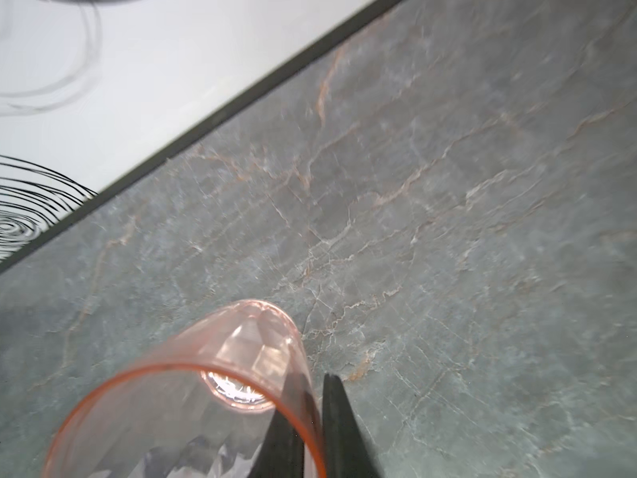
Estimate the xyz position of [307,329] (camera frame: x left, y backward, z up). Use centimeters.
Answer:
(1.0, -23.6, -7.4)

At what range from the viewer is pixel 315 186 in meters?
0.254

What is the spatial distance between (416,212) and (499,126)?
8.6 cm

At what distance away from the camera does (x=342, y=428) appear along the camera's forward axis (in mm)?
69

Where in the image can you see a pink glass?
(193, 393)

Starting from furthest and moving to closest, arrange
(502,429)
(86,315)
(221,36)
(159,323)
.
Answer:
1. (86,315)
2. (159,323)
3. (221,36)
4. (502,429)

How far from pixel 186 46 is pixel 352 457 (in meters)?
0.328

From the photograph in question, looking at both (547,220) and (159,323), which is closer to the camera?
(547,220)

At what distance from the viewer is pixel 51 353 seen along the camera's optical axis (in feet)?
1.104

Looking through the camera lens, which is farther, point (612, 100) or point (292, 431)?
point (612, 100)

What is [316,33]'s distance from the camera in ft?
0.942

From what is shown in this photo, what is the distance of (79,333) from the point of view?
325mm

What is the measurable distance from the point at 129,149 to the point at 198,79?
135mm

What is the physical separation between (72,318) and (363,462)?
0.428 m

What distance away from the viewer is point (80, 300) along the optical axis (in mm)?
333

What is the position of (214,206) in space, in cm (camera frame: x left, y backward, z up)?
(11.3, -28.8, 3.3)

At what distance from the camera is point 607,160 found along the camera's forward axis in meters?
0.187

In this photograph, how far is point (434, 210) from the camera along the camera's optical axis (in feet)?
0.715
